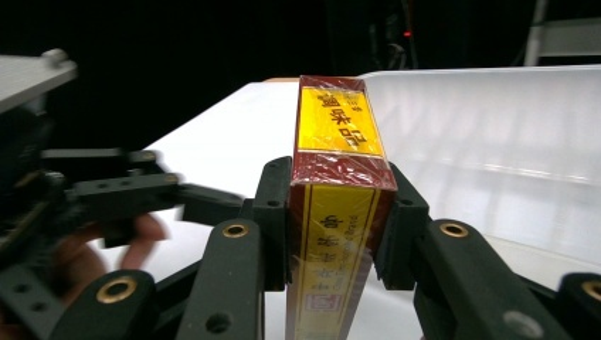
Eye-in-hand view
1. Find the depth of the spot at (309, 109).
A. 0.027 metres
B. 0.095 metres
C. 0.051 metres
B
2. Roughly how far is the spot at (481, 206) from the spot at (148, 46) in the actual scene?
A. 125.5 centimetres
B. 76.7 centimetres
A
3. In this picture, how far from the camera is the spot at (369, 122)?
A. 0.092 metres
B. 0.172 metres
A
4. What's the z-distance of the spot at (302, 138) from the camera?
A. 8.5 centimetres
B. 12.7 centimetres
A
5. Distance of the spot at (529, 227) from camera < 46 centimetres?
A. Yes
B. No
A
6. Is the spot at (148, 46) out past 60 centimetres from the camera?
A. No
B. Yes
B
